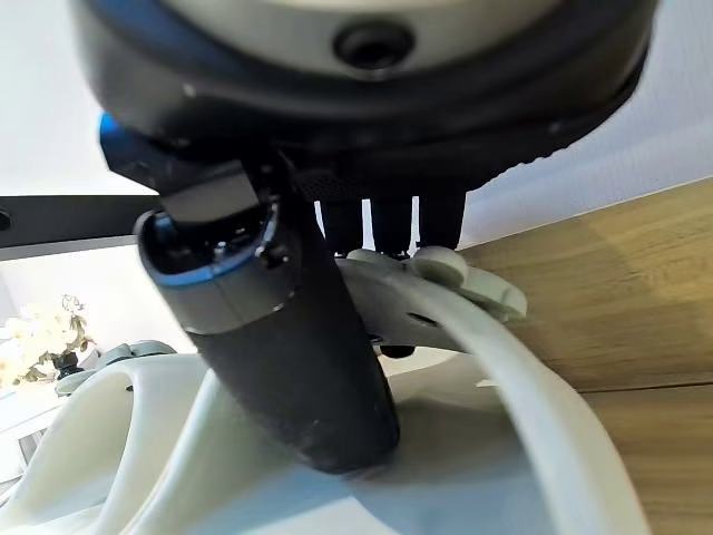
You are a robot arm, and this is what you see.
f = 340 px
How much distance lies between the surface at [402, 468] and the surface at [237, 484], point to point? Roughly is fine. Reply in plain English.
The vector from the surface at [402, 468] to the surface at [237, 484] has a length of 49 mm.
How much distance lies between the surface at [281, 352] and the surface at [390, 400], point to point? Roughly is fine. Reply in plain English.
The vector from the surface at [281, 352] to the surface at [390, 400] has a length of 41 mm.
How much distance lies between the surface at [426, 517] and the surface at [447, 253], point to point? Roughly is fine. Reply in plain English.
The vector from the surface at [426, 517] to the surface at [447, 253] has a length of 69 mm.
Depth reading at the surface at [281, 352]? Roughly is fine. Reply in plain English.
The estimated depth of the surface at [281, 352] from the camera is 65 mm.
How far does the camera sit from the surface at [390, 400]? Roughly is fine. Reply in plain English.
The camera depth at the surface at [390, 400] is 92 mm.
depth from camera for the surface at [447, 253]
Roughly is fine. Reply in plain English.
The camera depth at the surface at [447, 253] is 99 mm.
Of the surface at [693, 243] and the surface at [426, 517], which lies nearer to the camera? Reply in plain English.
The surface at [693, 243] and the surface at [426, 517] differ in depth, and the closer of them is the surface at [426, 517].
